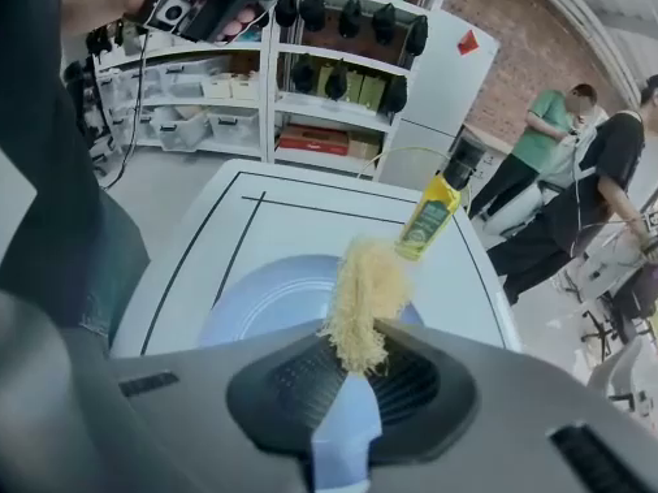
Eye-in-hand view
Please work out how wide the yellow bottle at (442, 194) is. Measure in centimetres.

The yellow bottle at (442, 194): about 4.8 centimetres.

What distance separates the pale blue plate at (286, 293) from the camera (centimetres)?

Looks like 23.1 centimetres.

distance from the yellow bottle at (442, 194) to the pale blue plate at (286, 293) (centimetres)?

Around 23.3 centimetres.

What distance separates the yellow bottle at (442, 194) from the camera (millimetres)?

The depth is 235 millimetres.

